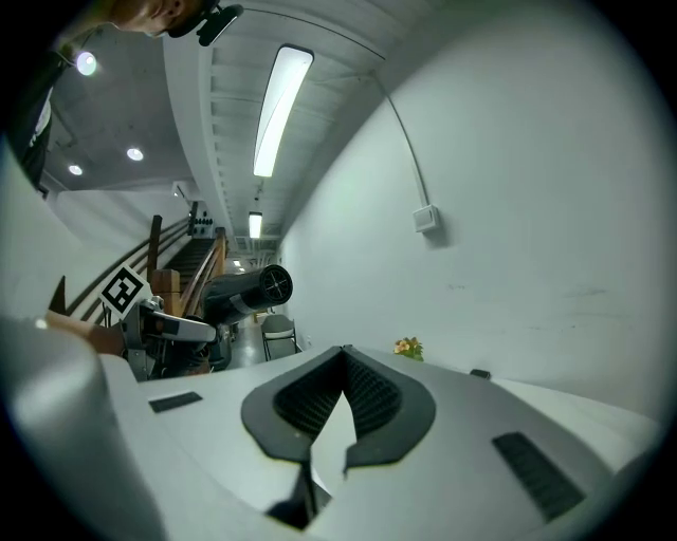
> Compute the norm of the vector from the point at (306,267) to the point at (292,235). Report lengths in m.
0.88
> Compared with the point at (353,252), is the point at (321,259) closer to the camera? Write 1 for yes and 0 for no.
0
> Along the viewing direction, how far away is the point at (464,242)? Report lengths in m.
0.46
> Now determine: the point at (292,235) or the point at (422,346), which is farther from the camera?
point at (292,235)
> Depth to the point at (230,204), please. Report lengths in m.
2.28
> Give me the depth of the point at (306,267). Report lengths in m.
1.93
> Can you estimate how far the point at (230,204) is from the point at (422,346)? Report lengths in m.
3.13
